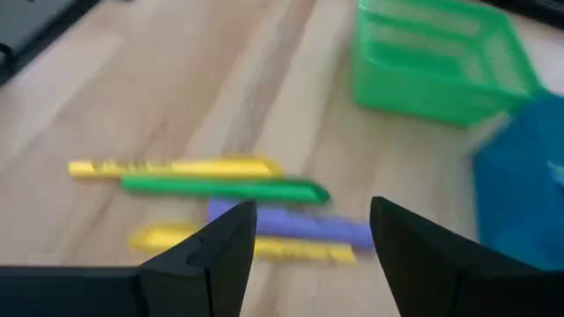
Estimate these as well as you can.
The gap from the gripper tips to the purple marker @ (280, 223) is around 2.9 in.
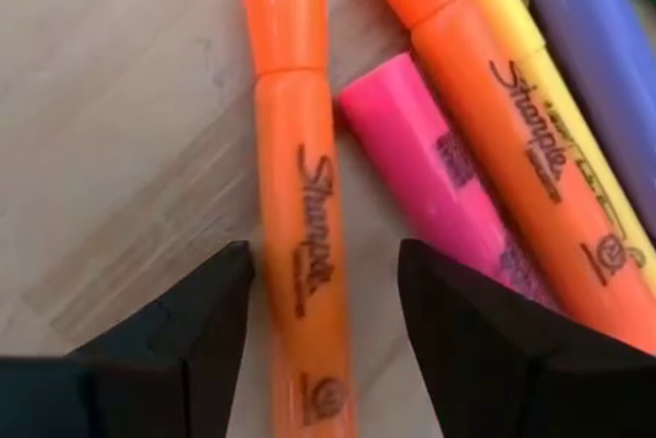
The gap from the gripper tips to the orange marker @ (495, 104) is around 2.0 in.
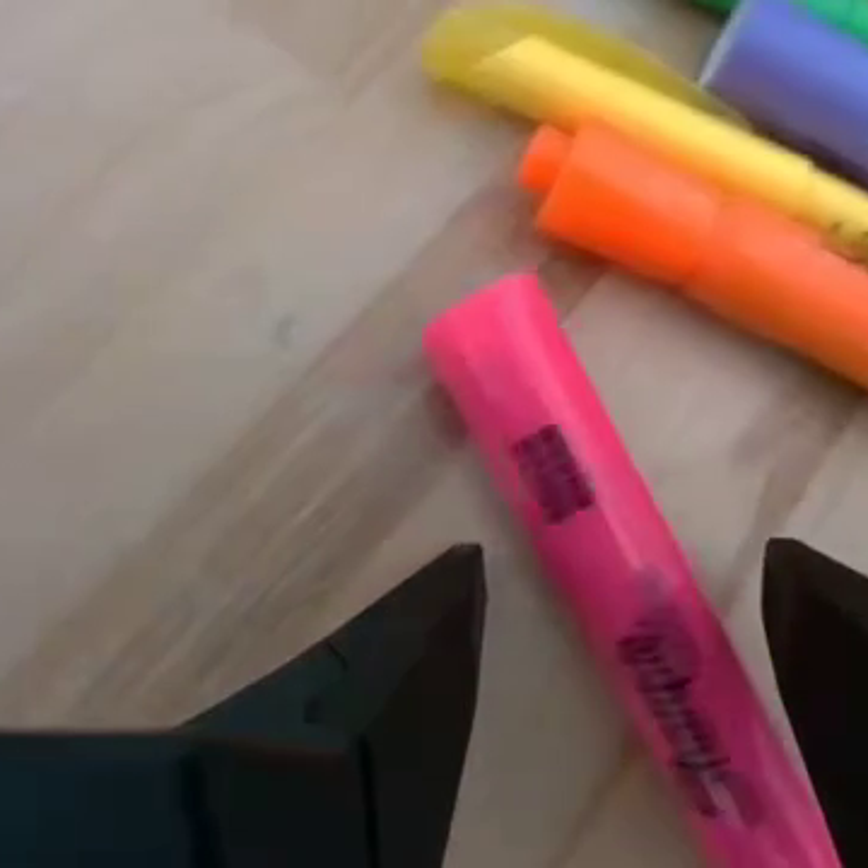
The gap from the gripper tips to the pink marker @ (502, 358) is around 1.3 in.
